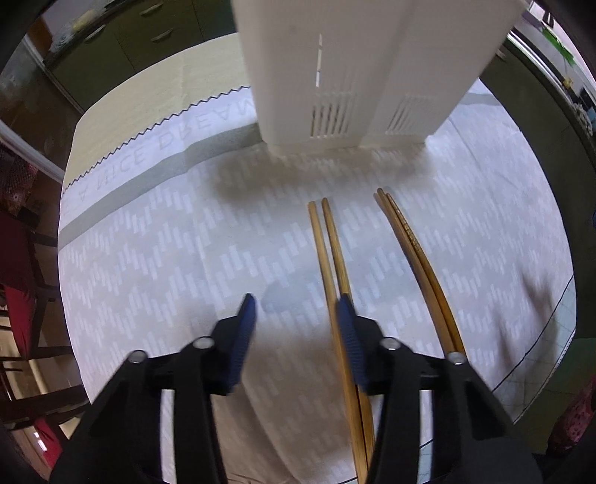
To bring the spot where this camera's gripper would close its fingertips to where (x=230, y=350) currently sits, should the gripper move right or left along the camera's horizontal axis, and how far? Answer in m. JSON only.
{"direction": "left", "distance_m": 0.024}

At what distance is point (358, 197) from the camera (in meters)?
0.149

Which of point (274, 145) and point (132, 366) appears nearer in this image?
point (132, 366)

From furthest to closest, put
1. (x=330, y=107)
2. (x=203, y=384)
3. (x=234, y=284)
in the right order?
(x=234, y=284), (x=330, y=107), (x=203, y=384)

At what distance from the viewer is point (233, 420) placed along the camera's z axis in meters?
0.116

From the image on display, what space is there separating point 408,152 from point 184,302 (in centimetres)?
20.0

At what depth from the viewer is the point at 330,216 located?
0.476 ft

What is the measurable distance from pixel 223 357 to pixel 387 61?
14.5 cm

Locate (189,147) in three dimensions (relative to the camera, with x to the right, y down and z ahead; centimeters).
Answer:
(-8.6, -7.9, 16.0)

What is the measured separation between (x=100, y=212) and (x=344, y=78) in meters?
0.215

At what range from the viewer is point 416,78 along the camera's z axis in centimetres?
8.5

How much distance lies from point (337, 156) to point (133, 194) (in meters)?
0.166

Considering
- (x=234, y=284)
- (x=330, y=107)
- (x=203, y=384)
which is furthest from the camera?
(x=234, y=284)

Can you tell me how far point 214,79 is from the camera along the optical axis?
180 millimetres

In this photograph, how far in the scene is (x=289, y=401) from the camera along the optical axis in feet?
0.396

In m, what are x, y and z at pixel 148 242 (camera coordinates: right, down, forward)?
(-0.108, -0.001, 0.143)

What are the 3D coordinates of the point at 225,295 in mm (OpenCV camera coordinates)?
(-44, 32, 136)

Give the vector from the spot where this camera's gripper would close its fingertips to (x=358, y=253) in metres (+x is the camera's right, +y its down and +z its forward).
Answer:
(0.040, -0.029, 0.011)

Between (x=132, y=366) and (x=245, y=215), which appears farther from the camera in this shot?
(x=245, y=215)

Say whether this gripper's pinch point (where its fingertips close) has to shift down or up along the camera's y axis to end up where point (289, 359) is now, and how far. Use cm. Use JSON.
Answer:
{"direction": "down", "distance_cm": 3.5}

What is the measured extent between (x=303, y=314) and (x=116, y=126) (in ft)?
0.902

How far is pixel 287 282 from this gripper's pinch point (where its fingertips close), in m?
0.015

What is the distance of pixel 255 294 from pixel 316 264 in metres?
0.042

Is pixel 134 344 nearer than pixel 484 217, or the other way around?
pixel 134 344

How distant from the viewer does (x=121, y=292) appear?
5.30 inches

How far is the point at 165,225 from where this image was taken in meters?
0.146

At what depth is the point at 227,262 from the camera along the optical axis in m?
0.140
